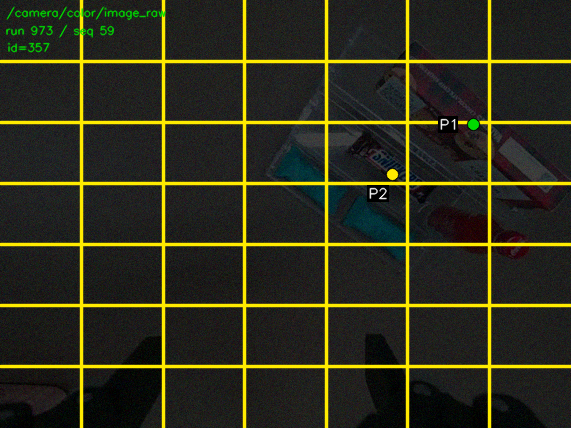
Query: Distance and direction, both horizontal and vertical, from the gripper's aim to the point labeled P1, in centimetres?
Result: 20.8 to the right and 12.7 up
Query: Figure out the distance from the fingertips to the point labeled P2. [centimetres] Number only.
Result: 41.1
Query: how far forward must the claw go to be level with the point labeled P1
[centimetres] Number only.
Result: 23.0
